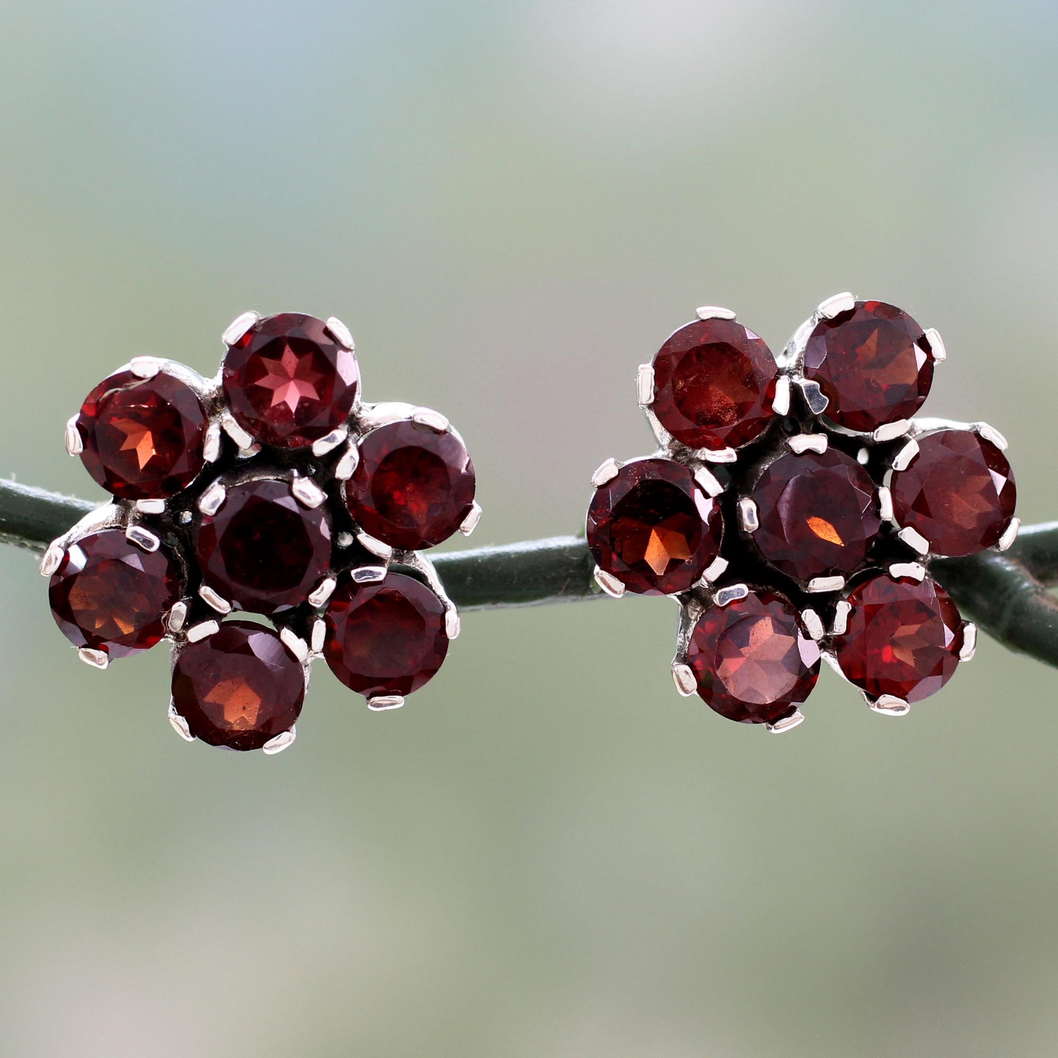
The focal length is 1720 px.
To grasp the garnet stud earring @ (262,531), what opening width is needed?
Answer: Probably around 15 millimeters.
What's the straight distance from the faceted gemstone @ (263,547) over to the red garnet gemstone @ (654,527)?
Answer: They're about 15 millimeters apart.
